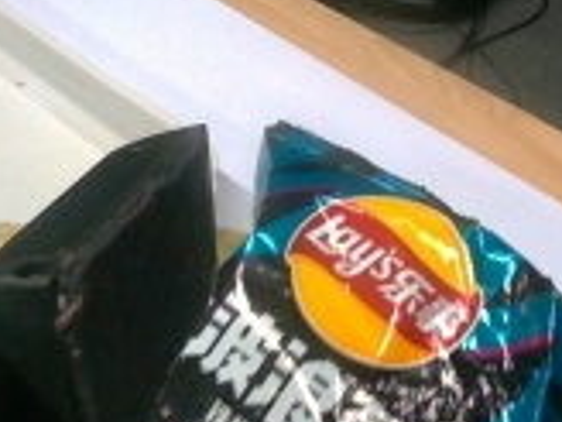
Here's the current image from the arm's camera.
(1) Point to the chip bag.
Solution: column 385, row 358
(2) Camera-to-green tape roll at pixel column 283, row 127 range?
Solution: can't see any green tape roll
